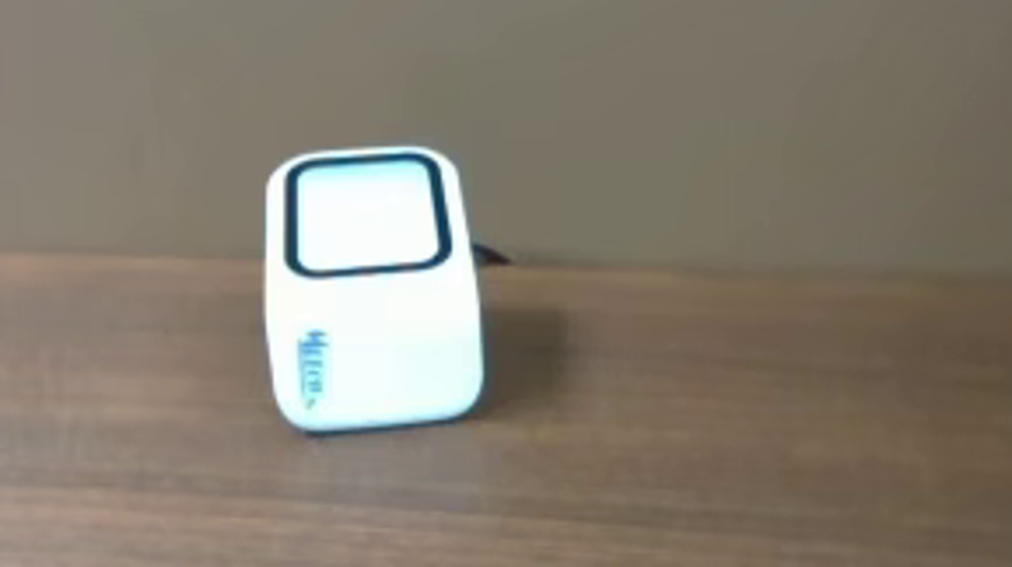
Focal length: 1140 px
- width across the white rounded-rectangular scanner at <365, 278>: 8.7cm
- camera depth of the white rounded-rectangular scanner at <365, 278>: 48.3cm
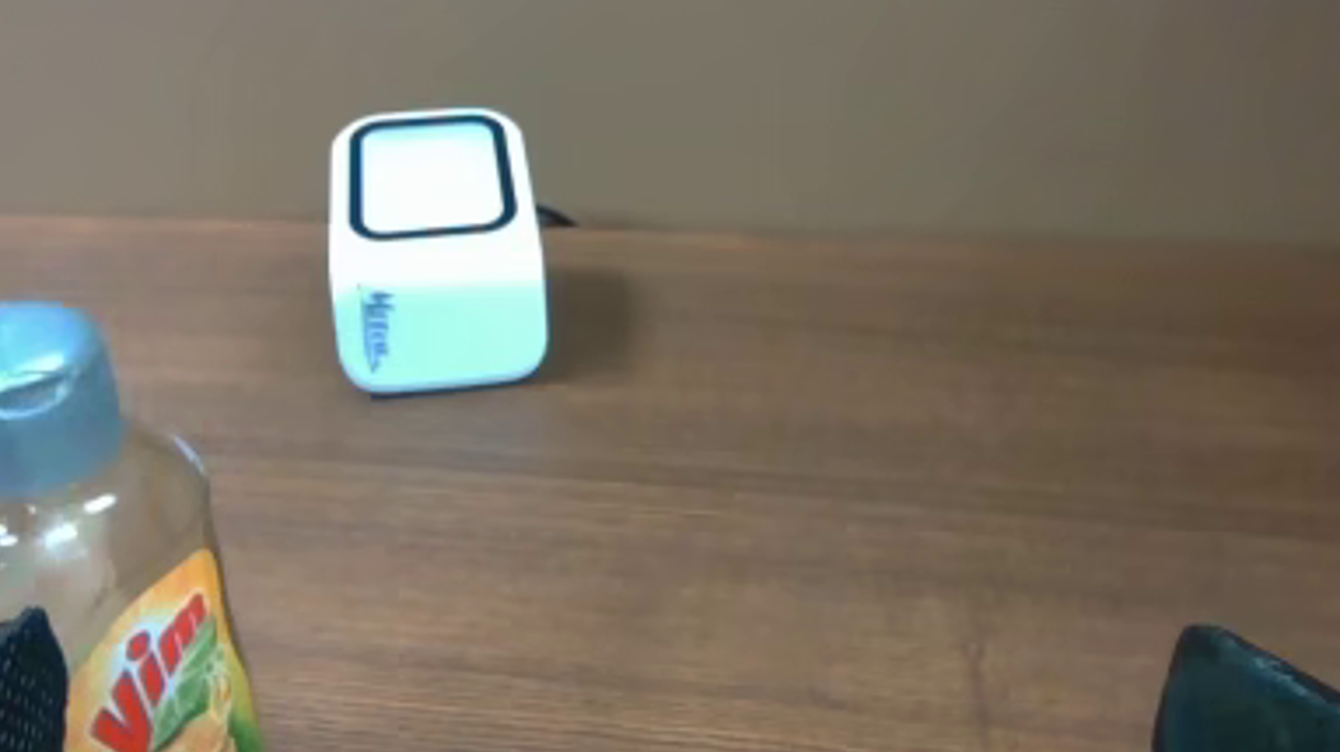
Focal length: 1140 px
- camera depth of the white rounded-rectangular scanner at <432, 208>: 49.9cm
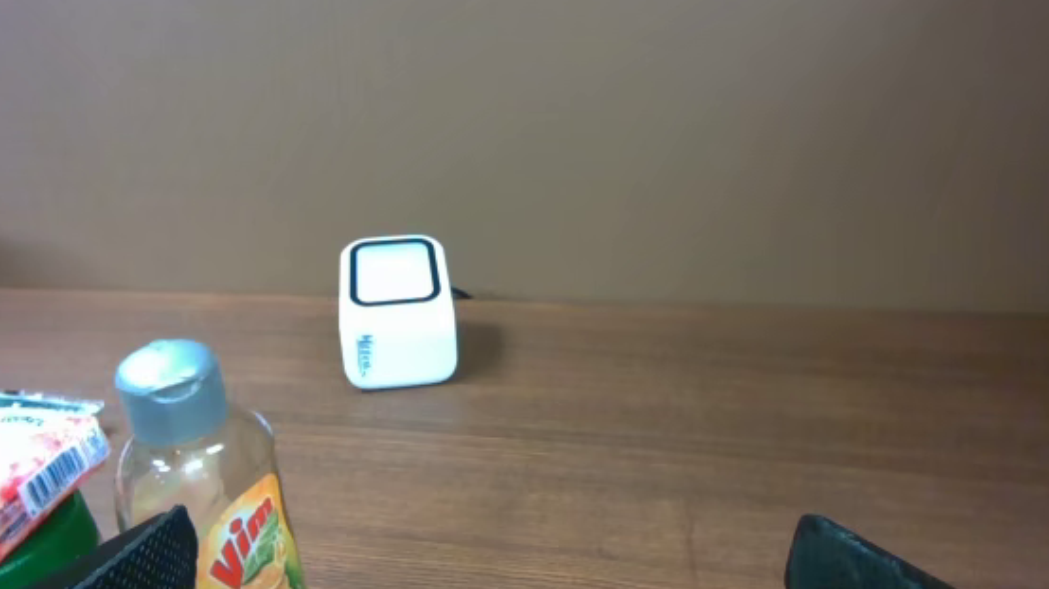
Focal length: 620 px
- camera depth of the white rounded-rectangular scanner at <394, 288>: 49.9cm
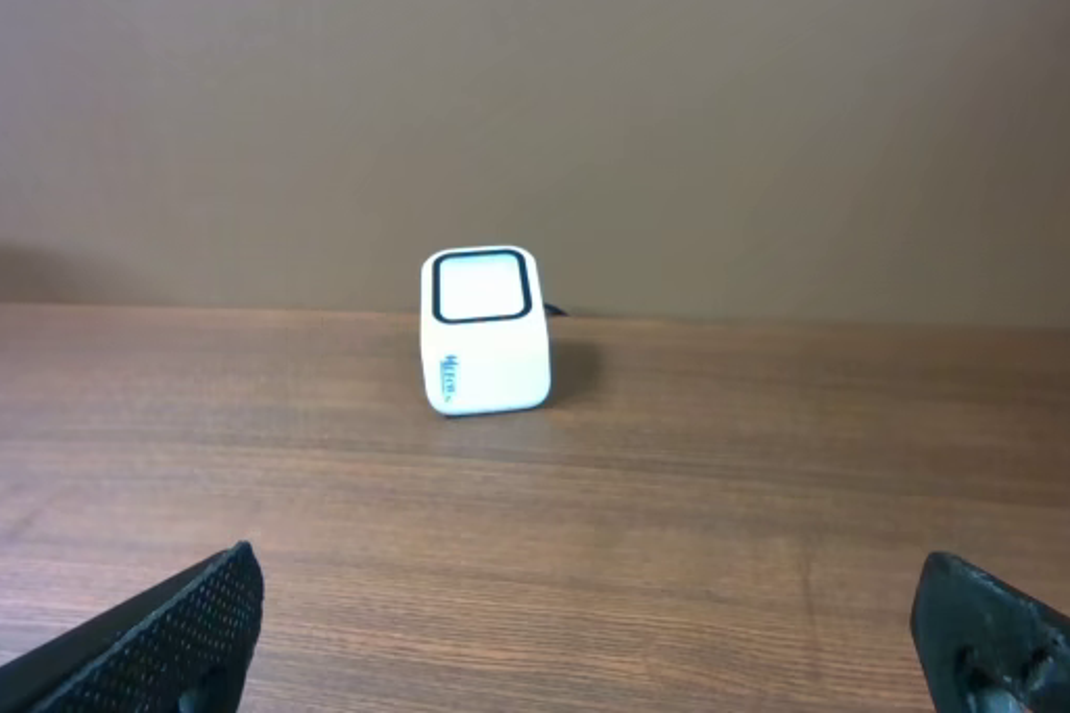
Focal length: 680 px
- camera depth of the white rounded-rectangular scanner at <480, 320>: 48.7cm
